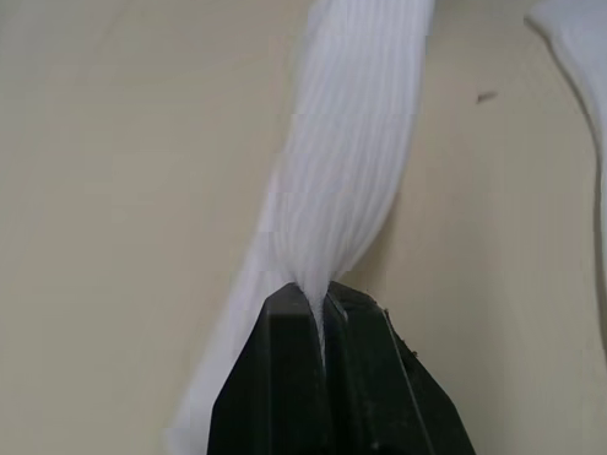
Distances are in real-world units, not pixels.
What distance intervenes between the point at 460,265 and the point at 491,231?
1.6 cm

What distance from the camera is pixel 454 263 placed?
5.69 inches

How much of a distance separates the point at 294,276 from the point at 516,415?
70 mm

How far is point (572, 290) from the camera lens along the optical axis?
5.26 inches

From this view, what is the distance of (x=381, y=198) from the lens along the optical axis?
4.83 inches

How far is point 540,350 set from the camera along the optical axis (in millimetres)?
126

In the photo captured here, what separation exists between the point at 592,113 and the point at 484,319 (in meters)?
0.084

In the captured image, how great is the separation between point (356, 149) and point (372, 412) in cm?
7.1

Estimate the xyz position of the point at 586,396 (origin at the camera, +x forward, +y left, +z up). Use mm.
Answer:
(116, -67, -40)

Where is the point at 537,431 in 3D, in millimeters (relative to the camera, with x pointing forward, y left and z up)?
(115, -55, -48)

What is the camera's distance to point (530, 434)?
11.5 cm

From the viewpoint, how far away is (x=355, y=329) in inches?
2.90

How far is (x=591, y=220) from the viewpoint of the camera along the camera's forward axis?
5.70 inches

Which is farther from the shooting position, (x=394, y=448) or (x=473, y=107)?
(x=473, y=107)

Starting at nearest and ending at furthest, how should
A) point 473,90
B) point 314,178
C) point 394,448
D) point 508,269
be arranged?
1. point 394,448
2. point 314,178
3. point 508,269
4. point 473,90

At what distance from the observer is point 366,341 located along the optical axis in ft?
0.233

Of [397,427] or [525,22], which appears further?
[525,22]

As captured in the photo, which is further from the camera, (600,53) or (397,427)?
(600,53)

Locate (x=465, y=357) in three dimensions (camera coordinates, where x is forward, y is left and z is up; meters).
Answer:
(0.130, -0.043, -0.035)

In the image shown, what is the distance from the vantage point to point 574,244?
14.2 centimetres

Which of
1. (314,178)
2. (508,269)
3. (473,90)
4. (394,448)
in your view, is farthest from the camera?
(473,90)

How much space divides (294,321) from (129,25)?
342mm

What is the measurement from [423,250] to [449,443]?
0.089 meters
